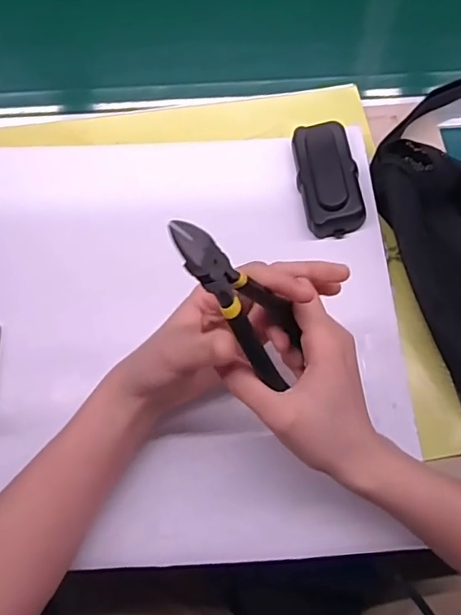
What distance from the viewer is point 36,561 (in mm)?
331

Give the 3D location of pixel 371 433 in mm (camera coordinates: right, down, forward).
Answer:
(88, 79, 315)

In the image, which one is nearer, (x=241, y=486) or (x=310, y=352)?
(x=310, y=352)

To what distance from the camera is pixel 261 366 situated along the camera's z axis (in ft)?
0.934

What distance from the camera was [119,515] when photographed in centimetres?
36.1

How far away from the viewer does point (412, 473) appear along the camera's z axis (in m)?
0.320

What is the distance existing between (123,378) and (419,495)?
201 millimetres

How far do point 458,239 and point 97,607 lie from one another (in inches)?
20.86

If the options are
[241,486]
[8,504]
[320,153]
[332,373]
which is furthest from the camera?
[320,153]

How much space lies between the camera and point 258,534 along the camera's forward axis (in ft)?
1.203

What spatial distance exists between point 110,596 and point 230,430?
0.314m

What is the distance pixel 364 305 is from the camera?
1.332 ft

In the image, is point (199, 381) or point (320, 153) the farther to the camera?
point (320, 153)

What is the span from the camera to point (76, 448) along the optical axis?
336 mm

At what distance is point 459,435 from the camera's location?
0.374 m

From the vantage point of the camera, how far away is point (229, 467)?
1.238 feet

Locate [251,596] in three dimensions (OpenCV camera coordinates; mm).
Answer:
(33, 449, 797)

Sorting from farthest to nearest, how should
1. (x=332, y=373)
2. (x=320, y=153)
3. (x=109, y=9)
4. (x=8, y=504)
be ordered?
(x=109, y=9)
(x=320, y=153)
(x=8, y=504)
(x=332, y=373)

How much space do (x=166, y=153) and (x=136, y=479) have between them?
0.955 feet

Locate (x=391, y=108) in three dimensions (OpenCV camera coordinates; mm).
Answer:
(159, -196, 478)

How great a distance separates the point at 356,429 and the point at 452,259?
0.631 feet

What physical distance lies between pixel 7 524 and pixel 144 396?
116 millimetres

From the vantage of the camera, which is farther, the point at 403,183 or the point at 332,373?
the point at 403,183
